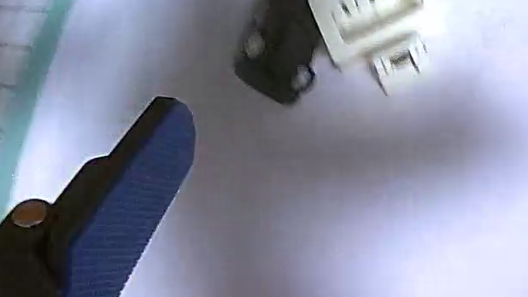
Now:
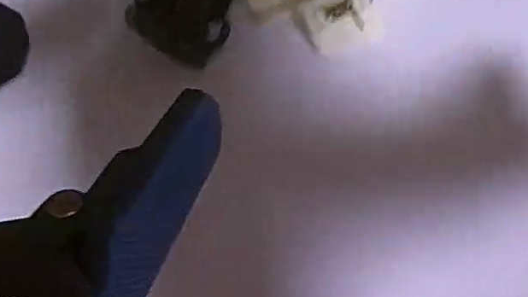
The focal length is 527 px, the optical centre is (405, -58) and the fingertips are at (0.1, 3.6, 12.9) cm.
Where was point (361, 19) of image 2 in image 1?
[419, 66]
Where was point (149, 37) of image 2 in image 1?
[255, 85]
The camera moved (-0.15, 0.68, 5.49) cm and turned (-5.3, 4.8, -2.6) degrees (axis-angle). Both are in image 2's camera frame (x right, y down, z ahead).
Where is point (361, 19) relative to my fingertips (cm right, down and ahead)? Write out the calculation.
Match in image 1: (419, 66)
Lens distortion: small
Corrected for the turn = (419, 66) rotated by (5.3, -4.8, 2.6) degrees = (370, 15)
Parallax in x = 370 - 361 = 9 px, too small to triangulate
Depth by eye: about 16.0 cm
Right of the camera = (x - centre x) * depth / focal length = (361 - 405) * 16.0 / 527 = -1.3 cm
Down from the camera = (y - centre y) * depth / focal length = (19 - (-58)) * 16.0 / 527 = 2.3 cm
Offset = (right, down, depth) - fingertips = (-1.3, 2.3, 16.0) - (0.1, 3.6, 12.9) = (-1.4, -1.3, 3.1) cm
Between the fingers? no
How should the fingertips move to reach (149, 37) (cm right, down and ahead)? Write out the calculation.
Match in image 1: (255, 85)
Lens distortion: too large to triangulate
Depth by eye: about 15.1 cm
Right of the camera: about -8.1 cm
Down from the camera: about 3.0 cm
Offset = (right, down, depth) - fingertips = (-8.1, 3.0, 15.1) - (0.1, 3.6, 12.9) = (-8.2, -0.6, 2.2) cm
Between the fingers? no
